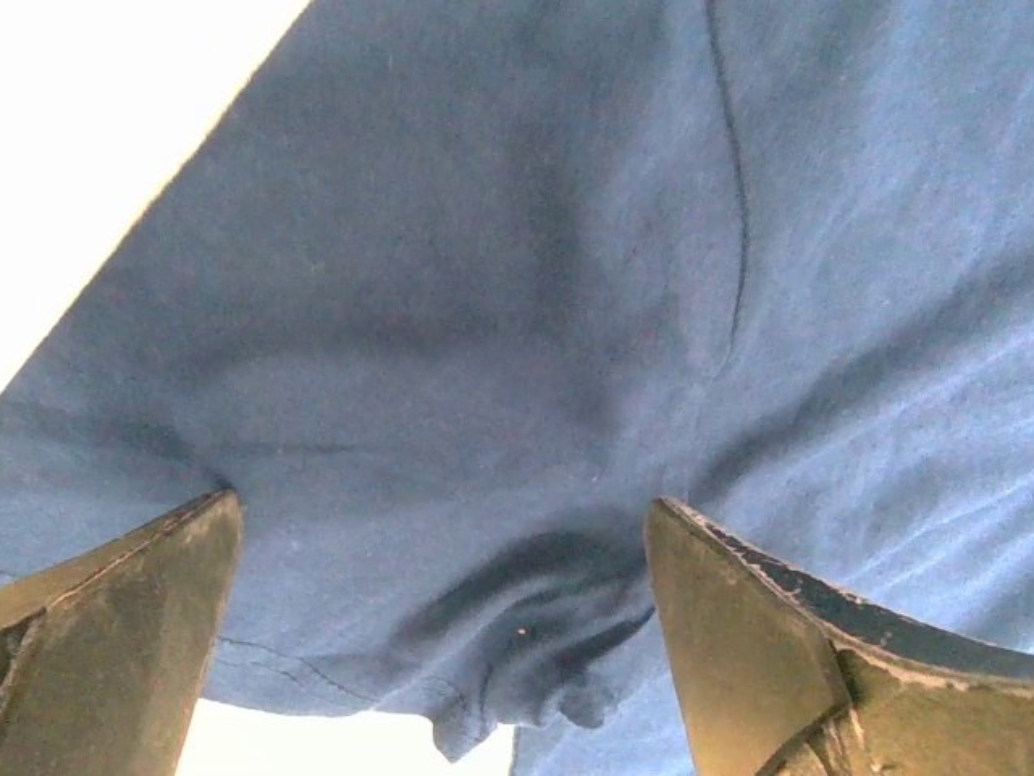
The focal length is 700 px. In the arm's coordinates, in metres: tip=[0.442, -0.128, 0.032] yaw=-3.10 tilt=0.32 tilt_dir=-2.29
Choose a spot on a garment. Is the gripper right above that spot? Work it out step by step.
Garment: pixel (584, 257)
Going straight down, the gripper lands at: (428, 455)
Gap right in the picture: about 0.032 m
Gap up in the picture: about 0.048 m
Picture right, in the arm's axes = (cos(yaw), sin(yaw)) = (cos(-3.10), sin(-3.10)) = (-0.999, -0.042)
Picture up, in the arm's axes = (-sin(yaw), cos(yaw)) = (0.042, -0.999)
Move = gap right * picture right + gap up * picture up = 0.032 * (-0.999, -0.042) + 0.048 * (0.042, -0.999) = (-0.030, -0.049) m
Goal = tip + move = (0.442, -0.128) + (-0.030, -0.049) = (0.412, -0.177) m
Distance to move = sqrt((-0.030)^2 + (-0.049)^2) = 0.057 m
Lined up (within 0.02 m)? 0.057 >= 0.02, so no
